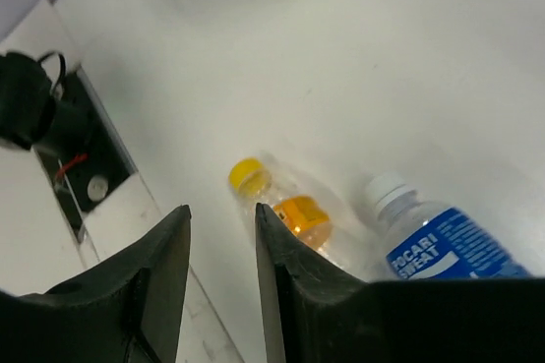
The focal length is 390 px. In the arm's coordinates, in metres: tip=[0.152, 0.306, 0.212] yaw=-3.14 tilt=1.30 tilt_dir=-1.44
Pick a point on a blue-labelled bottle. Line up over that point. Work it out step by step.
Blue-labelled bottle: pixel (441, 244)
Going straight down, the gripper lands at: (334, 270)
Error right in the picture ≈ 0.077 m
Error up in the picture ≈ 0.002 m
Picture right, in the arm's axes = (cos(yaw), sin(yaw)) = (cos(-3.14), sin(-3.14)) = (-1.000, -0.002)
Picture up, in the arm's axes = (-sin(yaw), cos(yaw)) = (0.002, -1.000)
Move = error right * picture right + error up * picture up = 0.077 * (-1.000, -0.002) + 0.002 * (0.002, -1.000) = (-0.077, -0.002) m
New position = tip + move = (0.152, 0.306) + (-0.077, -0.002) = (0.075, 0.304) m
Distance to move = sqrt((-0.077)^2 + (-0.002)^2) = 0.077 m
Lined up already (within 0.02 m)? 0.077 >= 0.02, so no
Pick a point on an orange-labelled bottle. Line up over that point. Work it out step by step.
Orange-labelled bottle: pixel (288, 209)
Going straight down, the gripper lands at: (334, 270)
Error right in the picture ≈ -0.016 m
Error up in the picture ≈ 0.038 m
Picture right, in the arm's axes = (cos(yaw), sin(yaw)) = (cos(-3.14), sin(-3.14)) = (-1.000, -0.002)
Picture up, in the arm's axes = (-sin(yaw), cos(yaw)) = (0.002, -1.000)
Move = error right * picture right + error up * picture up = -0.016 * (-1.000, -0.002) + 0.038 * (0.002, -1.000) = (0.016, -0.038) m
New position = tip + move = (0.152, 0.306) + (0.016, -0.038) = (0.168, 0.268) m
Distance to move = sqrt(0.016^2 + (-0.038)^2) = 0.041 m
Lined up already (within 0.02 m)? 0.041 >= 0.02, so no
